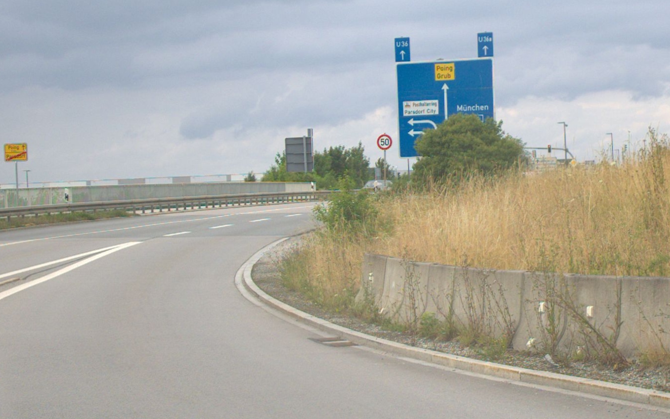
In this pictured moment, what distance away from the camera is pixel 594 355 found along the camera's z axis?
578 inches

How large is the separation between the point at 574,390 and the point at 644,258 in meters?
2.62

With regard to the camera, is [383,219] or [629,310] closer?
[629,310]

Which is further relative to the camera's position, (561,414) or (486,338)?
(486,338)

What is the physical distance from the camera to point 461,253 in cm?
2119

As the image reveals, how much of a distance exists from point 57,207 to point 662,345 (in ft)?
170

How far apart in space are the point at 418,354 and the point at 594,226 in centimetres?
432

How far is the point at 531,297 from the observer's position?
16.6 metres

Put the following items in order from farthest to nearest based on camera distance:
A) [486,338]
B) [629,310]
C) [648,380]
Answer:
[486,338], [629,310], [648,380]

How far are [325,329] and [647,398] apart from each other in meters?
8.92

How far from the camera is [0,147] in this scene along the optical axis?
62.0 meters

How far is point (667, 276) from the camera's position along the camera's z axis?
15476mm

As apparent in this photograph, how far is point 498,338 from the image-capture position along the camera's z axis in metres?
16.7

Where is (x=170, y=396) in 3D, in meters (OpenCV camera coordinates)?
(-1.31, 1.48, 13.50)

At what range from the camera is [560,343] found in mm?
14746

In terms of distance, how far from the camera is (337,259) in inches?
1088

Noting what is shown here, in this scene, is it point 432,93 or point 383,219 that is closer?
point 383,219

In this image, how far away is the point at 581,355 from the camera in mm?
14552

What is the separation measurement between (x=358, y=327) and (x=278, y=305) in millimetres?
4786

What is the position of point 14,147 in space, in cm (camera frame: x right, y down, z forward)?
(-1176, -227, 6225)

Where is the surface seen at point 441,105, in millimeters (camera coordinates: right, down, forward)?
(3902, -3783, 61920)

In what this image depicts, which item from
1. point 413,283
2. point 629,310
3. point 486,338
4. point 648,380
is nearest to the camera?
point 648,380

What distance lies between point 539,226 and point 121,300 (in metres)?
7.70
